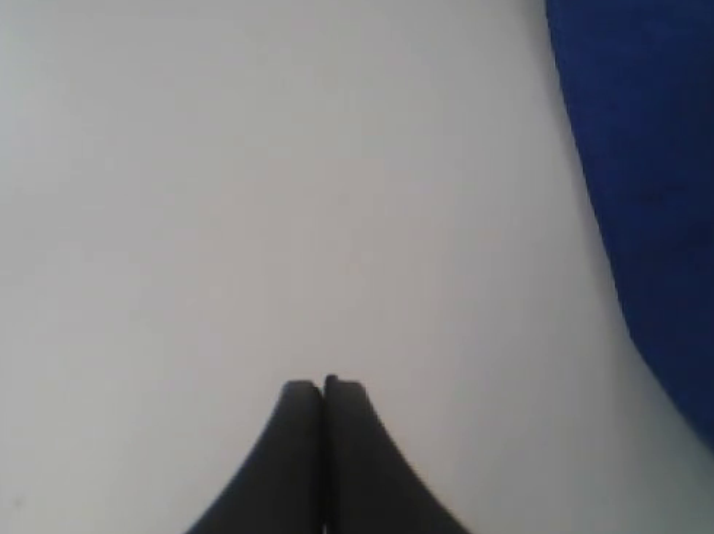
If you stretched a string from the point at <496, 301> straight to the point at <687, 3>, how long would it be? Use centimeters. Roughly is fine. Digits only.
16
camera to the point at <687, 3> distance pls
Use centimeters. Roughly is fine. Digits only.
31
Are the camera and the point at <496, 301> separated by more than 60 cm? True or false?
False.
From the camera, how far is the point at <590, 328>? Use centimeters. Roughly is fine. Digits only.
29
